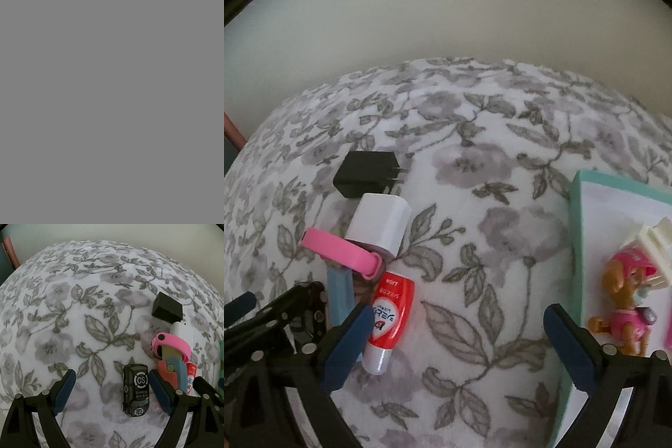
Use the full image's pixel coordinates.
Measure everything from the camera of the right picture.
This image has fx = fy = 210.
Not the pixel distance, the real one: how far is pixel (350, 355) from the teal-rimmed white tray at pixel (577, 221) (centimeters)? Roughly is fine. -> The distance is about 16 cm.
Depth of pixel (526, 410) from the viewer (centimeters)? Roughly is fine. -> 10 cm from the camera.
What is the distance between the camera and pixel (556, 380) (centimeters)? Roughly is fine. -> Roughly 10 cm from the viewpoint.
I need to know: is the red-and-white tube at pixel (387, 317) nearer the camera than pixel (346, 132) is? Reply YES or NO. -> YES.
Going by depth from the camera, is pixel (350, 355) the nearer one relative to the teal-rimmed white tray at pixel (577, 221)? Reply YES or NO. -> YES.
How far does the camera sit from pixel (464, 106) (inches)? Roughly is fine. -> Its depth is about 9 in.
